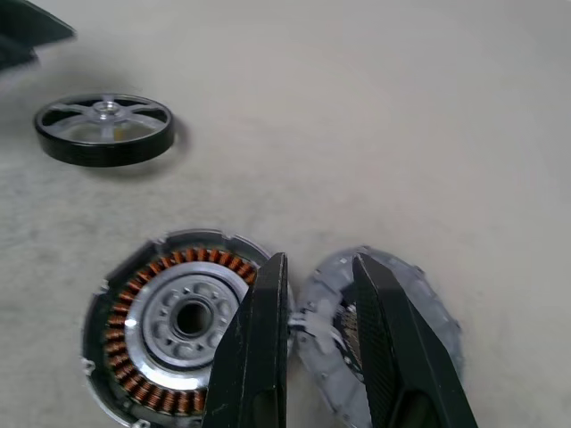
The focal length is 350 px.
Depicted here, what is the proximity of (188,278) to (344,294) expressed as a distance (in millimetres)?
65

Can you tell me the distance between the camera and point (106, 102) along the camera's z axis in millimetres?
226

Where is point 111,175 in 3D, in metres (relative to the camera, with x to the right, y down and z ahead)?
(-0.096, -0.022, 0.200)

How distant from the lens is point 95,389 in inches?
4.83

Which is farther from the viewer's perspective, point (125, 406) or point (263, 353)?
point (125, 406)

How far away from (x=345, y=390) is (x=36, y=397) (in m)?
0.111

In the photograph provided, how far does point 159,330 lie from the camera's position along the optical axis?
13.7 centimetres

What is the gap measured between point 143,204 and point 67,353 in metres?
0.078

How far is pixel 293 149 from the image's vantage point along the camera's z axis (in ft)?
0.727

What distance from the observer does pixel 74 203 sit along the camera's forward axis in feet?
0.603

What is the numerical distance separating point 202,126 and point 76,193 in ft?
0.277

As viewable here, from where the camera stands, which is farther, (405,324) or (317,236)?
(317,236)

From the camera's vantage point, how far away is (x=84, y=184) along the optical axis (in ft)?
0.636

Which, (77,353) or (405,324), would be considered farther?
(77,353)

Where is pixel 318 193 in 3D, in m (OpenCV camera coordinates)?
(0.022, -0.011, 0.199)

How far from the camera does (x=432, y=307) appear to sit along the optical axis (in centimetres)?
14.9

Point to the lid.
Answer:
(428, 314)

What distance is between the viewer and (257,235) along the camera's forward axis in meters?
0.176
